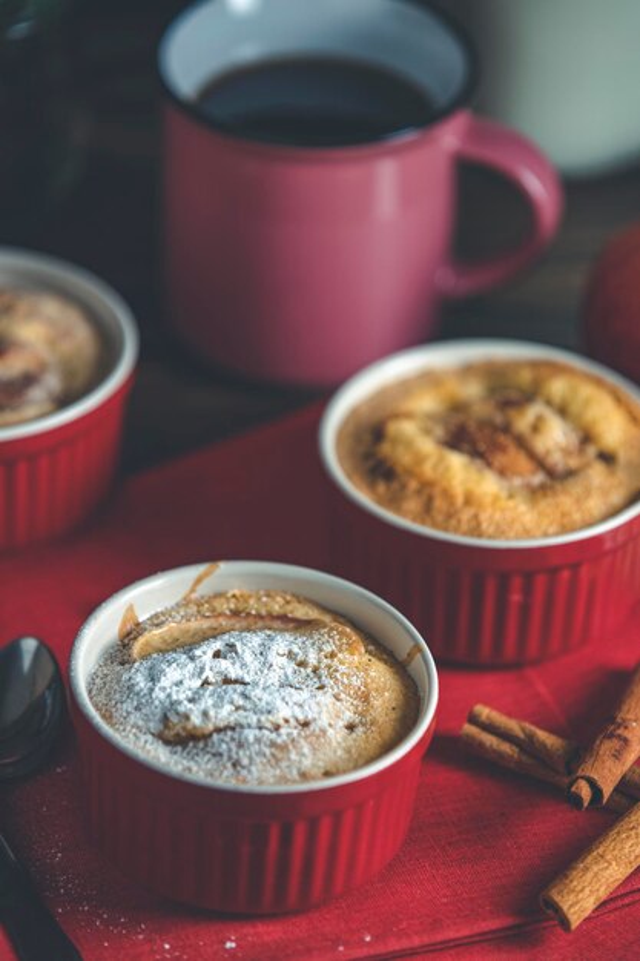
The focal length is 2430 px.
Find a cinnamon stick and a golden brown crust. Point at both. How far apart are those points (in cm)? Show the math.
Cinnamon stick: pixel (527, 737), depth ≈ 65.0 cm
Golden brown crust: pixel (273, 728), depth ≈ 59.6 cm
Difference across the image ≈ 6.7 cm
Depth difference = 65.0 − 59.6 = 5.4 cm
Total distance = √(difference across the image² + depth difference²) = √(6.7² + 5.4²) = 8.6 cm
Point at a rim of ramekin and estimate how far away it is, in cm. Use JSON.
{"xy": [257, 788], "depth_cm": 57.4}
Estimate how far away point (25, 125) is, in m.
0.816
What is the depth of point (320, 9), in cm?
81.2
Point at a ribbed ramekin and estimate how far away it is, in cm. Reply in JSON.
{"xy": [246, 818], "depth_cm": 57.6}
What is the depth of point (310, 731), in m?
0.596
